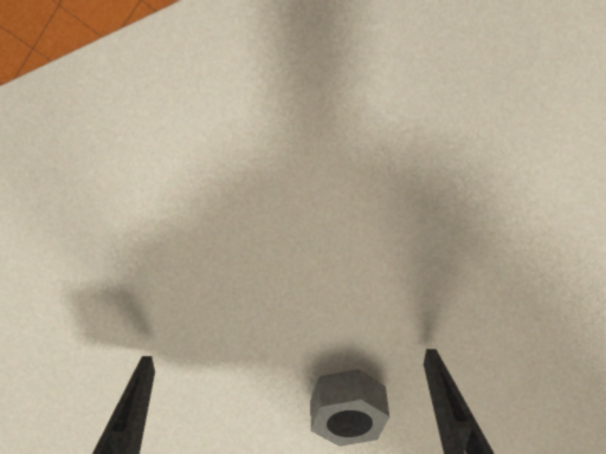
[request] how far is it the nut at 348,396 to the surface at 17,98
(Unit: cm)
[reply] 10.5 cm
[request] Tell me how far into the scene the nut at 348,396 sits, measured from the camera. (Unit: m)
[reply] 0.151 m
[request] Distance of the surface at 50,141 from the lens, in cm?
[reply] 11.5 cm
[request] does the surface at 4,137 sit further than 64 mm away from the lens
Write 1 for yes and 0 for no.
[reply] 1
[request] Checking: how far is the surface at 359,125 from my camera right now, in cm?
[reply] 11.3 cm
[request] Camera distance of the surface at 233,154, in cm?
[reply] 11.7 cm
